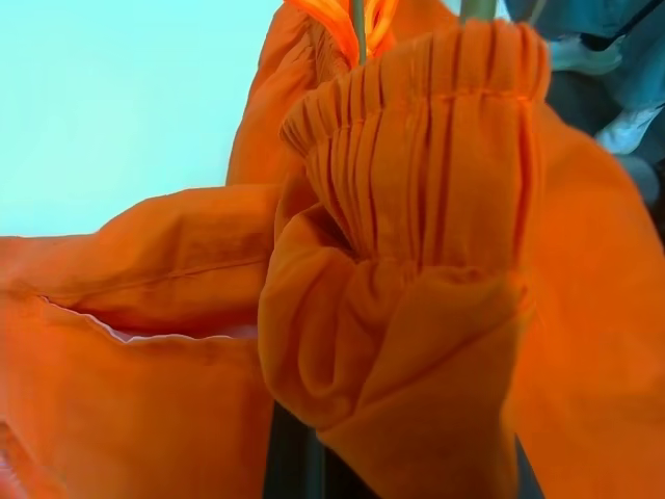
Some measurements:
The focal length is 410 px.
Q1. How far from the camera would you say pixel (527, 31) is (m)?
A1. About 0.062 meters

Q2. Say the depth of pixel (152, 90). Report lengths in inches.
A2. About 10.4 inches

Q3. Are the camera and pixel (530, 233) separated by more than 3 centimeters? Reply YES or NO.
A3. YES

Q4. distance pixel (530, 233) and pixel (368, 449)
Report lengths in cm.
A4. About 4.6 centimeters

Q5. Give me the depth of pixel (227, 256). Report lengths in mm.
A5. About 102 millimeters

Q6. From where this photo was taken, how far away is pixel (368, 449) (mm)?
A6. About 66 millimeters

